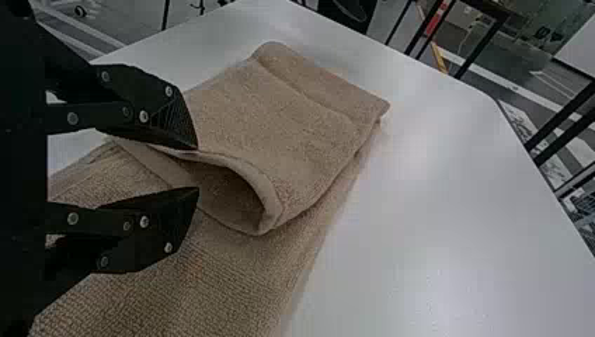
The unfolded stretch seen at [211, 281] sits 17.4 cm from the camera.
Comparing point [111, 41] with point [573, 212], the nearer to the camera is point [111, 41].
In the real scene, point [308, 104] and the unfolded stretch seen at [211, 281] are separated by 22.0 cm, point to point.
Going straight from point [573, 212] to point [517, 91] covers 317.7 cm.
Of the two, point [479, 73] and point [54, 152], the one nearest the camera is point [54, 152].
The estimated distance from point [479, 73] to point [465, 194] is 489.4 cm.
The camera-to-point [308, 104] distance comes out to 33.7 cm.
